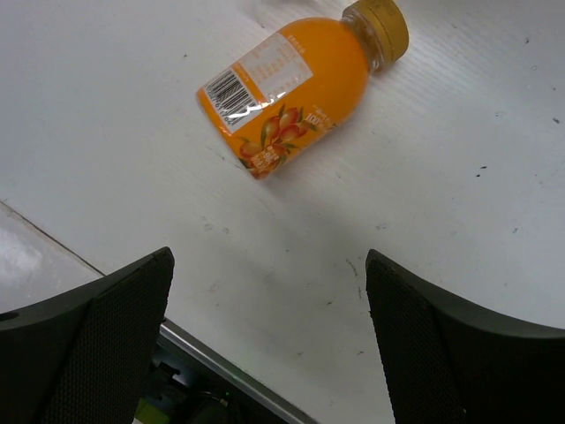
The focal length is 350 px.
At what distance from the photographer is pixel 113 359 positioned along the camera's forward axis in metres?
0.096

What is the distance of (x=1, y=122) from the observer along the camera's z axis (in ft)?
0.944

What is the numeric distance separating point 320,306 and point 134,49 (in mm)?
240

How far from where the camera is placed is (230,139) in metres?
0.177

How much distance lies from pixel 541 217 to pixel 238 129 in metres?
0.208

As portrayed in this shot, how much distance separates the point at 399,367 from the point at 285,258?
0.173 m

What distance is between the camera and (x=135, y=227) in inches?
11.48

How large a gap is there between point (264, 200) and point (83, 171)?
0.156m

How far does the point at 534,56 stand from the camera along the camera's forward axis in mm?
205

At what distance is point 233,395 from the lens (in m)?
0.314

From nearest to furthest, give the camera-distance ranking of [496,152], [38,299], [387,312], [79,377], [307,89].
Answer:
1. [79,377]
2. [387,312]
3. [307,89]
4. [496,152]
5. [38,299]

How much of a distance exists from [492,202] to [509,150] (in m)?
0.035

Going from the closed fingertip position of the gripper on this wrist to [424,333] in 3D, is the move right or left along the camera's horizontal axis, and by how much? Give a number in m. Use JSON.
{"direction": "right", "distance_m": 0.042}

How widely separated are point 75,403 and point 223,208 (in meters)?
0.198

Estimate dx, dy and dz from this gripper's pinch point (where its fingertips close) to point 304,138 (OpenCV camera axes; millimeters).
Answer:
(18, -60, 39)

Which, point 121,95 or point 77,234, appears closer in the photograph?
point 121,95

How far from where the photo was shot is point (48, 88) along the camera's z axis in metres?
0.271

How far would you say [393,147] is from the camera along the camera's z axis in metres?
0.235

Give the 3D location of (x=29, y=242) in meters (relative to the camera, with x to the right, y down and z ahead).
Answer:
(-0.232, 0.023, 0.314)

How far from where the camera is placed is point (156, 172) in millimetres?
274

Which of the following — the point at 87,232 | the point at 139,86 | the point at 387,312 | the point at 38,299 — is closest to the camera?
the point at 387,312

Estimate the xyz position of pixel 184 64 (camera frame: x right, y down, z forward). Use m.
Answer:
(-0.070, -0.109, 0.246)

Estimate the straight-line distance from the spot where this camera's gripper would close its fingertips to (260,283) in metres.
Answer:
0.140

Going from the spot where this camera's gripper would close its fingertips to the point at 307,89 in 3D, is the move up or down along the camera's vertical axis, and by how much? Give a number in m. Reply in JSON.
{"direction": "up", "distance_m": 0.081}

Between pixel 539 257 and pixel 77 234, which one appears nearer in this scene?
pixel 539 257

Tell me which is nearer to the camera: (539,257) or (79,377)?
(79,377)

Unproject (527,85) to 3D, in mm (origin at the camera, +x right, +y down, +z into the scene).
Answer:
(150, -81, 210)
